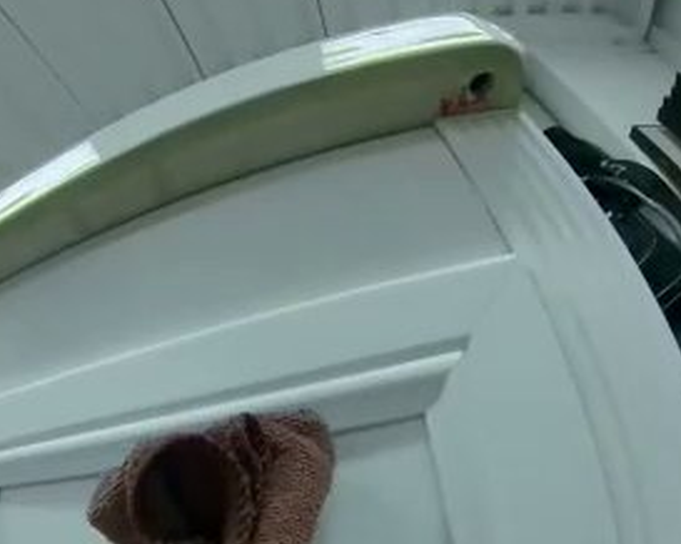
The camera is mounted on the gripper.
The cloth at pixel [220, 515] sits 7.8 centimetres from the camera.
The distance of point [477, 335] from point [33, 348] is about 21.7 centimetres.
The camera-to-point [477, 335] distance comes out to 12.9 centimetres.
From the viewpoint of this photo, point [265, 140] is 20.0 centimetres away.
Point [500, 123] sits 20.3 centimetres from the camera.
